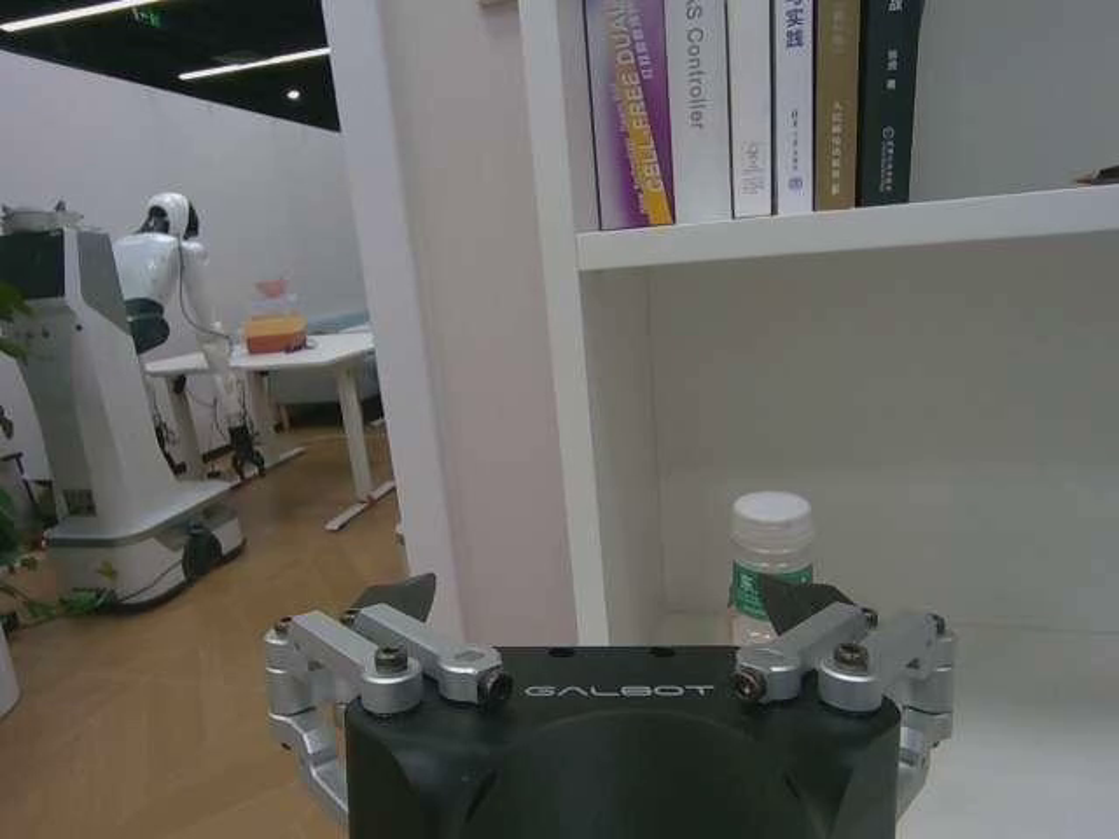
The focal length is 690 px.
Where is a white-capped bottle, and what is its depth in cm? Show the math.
Position in the image: (771, 523)
Opposite edges: (734, 567), (812, 569)
Size in the image = sqrt((812 - 734)**2 + (569 - 567)**2) = 78 px
Physical size ~ 4.0 cm
Depth = focal length * physical size / size in the image = 690 * 4.0 / 78 = 35.4 cm
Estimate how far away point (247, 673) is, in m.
1.920
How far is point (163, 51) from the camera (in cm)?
522.5
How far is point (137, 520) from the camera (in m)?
2.261
